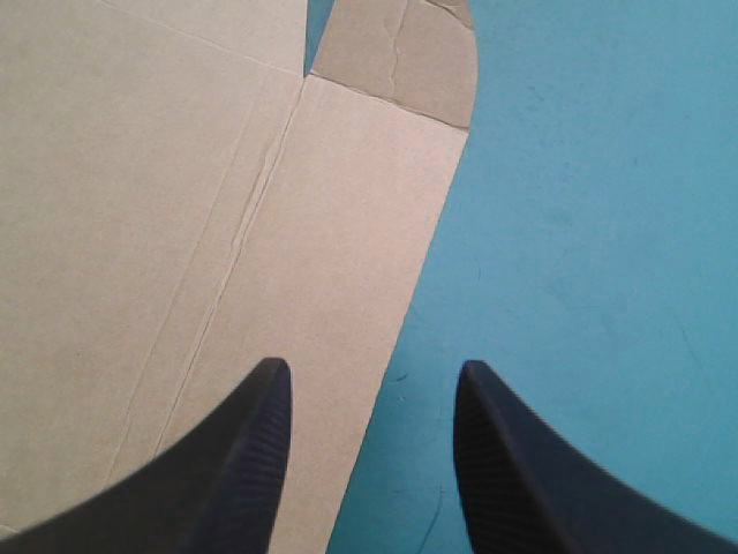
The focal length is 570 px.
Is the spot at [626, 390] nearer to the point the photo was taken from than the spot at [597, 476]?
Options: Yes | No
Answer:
No
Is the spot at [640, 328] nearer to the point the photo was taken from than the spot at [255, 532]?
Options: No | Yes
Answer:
No
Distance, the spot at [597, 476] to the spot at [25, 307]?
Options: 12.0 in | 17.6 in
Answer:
12.0 in
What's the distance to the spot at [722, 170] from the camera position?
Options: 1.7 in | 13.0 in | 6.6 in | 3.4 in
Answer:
13.0 in
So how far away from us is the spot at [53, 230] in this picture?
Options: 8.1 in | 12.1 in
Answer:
12.1 in
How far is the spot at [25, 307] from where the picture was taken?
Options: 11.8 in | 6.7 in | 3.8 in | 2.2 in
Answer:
11.8 in
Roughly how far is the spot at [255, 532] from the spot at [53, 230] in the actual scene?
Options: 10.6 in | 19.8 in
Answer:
10.6 in
